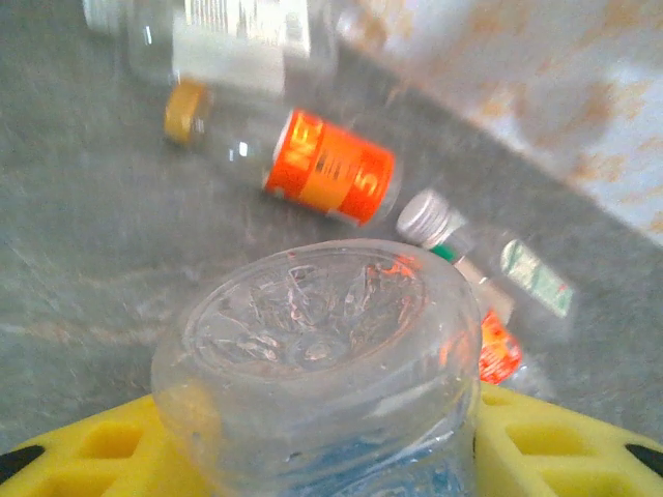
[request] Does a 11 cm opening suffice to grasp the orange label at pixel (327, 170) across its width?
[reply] Yes.
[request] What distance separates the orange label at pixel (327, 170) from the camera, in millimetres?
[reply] ~262 mm.
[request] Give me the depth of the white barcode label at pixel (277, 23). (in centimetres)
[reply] ~28.0 cm.
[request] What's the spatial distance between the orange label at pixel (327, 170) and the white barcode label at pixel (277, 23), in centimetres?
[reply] ~11.3 cm.
